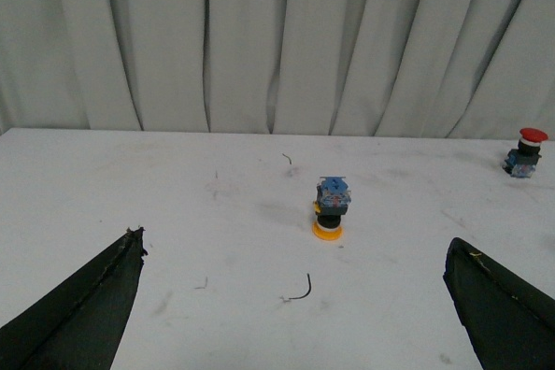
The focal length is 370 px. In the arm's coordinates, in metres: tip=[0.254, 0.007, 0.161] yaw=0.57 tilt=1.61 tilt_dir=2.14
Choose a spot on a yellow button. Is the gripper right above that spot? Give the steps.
Yellow button: at (331, 207)
Where the gripper would land: below the picture
Offset right in the picture ≈ 0.087 m
Offset up in the picture ≈ 0.278 m
Picture right, in the arm's axes = (cos(yaw), sin(yaw)) = (cos(0.57), sin(0.57)) = (0.842, 0.540)
Picture up, in the arm's axes = (-sin(yaw), cos(yaw)) = (-0.540, 0.842)
Move = offset right × picture right + offset up × picture up = 0.087 × (0.842, 0.540) + 0.278 × (-0.540, 0.842) = (-0.077, 0.281) m
Target = tip + move = (0.254, 0.007) + (-0.077, 0.281) = (0.177, 0.288) m
Distance to move = √((-0.077)² + 0.281²) = 0.291 m
Lined up (within 0.02 m)? 0.291 ≥ 0.02, so no
